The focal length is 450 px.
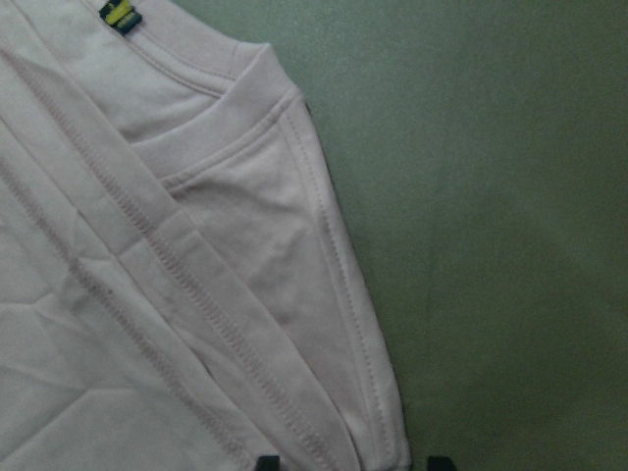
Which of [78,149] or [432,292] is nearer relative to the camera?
[432,292]

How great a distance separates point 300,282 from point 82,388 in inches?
3.65

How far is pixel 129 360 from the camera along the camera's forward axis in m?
0.169

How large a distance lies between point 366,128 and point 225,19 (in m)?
0.070

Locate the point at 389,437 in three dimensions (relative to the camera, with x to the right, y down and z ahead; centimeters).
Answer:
(2.5, 6.8, 15.2)

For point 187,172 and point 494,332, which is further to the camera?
point 187,172

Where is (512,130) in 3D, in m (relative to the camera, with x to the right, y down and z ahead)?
(0.067, -0.035, 0.154)

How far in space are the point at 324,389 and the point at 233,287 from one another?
4.8 cm

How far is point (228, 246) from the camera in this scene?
166 millimetres

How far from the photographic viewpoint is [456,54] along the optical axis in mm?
159

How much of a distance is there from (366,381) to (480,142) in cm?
9.0

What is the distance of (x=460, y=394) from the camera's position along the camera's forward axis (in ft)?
0.491

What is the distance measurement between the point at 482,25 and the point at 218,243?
0.399 ft

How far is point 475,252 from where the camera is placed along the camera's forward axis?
15.3 cm

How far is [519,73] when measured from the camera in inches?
6.11

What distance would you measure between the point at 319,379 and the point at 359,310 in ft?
0.091

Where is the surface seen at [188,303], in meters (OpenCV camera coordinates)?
(-0.047, 0.026, 0.167)

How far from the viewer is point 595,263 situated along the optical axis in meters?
0.146

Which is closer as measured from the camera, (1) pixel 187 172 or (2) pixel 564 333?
(2) pixel 564 333

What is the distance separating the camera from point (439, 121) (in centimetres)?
15.8

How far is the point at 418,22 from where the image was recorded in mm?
162
